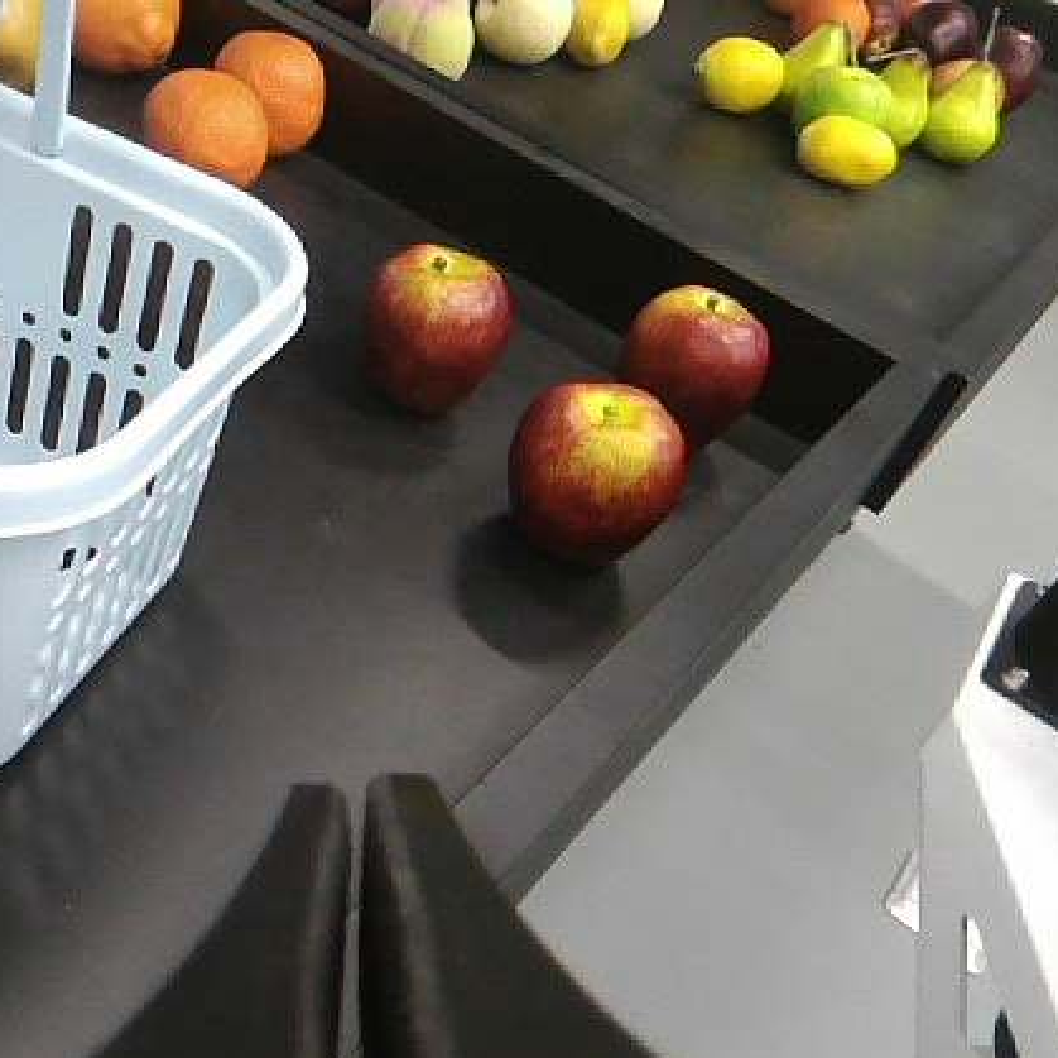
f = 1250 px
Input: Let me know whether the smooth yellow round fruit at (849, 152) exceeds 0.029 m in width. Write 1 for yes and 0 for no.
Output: 1
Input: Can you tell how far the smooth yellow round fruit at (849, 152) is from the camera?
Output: about 103.1 cm
